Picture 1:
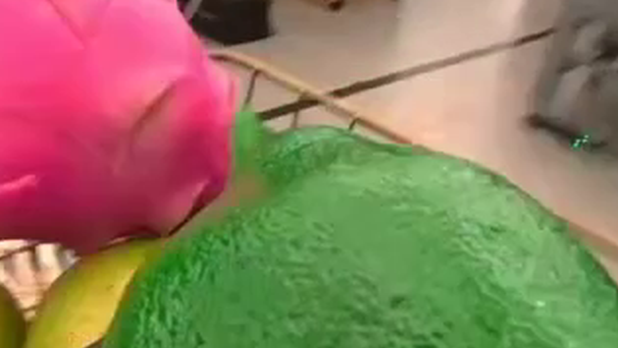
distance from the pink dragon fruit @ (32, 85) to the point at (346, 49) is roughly 3165 millimetres
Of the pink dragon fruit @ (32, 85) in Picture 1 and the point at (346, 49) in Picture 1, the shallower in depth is the pink dragon fruit @ (32, 85) in Picture 1.
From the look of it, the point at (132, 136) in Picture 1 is 157 millimetres from the camera.
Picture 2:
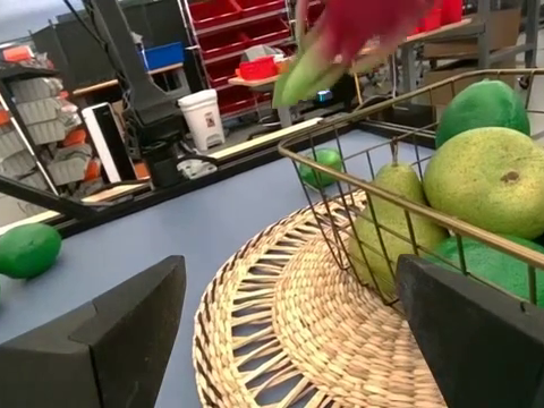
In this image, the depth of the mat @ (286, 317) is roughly 289 millimetres.
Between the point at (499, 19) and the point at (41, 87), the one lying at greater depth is the point at (499, 19).
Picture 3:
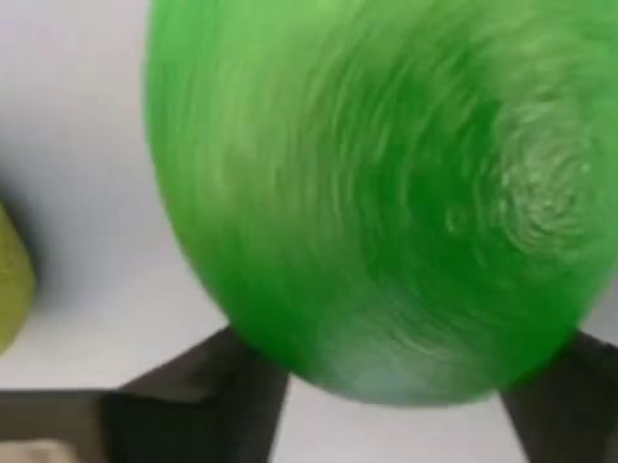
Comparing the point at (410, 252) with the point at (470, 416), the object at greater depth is the point at (470, 416).
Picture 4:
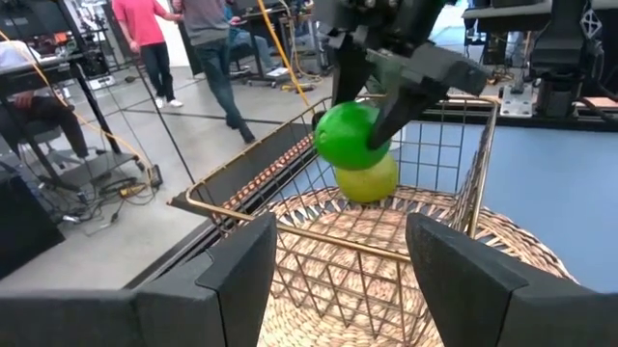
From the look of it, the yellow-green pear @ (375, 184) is 393 millimetres from the camera.
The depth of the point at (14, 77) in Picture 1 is 148 millimetres.
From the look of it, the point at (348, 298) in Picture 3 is 64 millimetres from the camera.
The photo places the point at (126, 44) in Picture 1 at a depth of 154 millimetres.
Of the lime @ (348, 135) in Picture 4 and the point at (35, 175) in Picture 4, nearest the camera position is the lime @ (348, 135) in Picture 4.
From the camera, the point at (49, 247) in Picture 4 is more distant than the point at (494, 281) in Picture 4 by 1915 millimetres.
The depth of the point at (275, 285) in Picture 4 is 328 millimetres.
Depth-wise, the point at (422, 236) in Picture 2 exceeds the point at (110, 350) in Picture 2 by 176 millimetres.
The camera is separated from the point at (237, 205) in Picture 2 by 513 millimetres.
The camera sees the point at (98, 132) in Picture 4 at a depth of 3252 millimetres.
